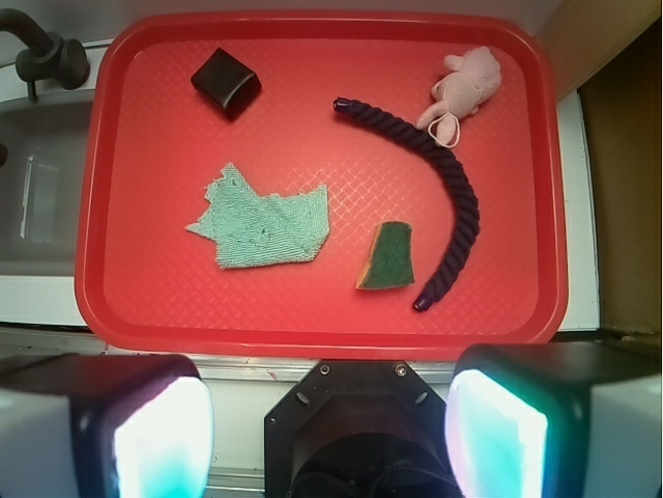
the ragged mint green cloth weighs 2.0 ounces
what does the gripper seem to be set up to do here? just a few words pick up items from a tray
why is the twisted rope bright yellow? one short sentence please the rope isn't yellow, it's dark purple.
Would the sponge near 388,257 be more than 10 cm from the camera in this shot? Yes
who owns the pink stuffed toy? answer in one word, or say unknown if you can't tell unknown
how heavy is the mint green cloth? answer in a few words 2.0 ounces
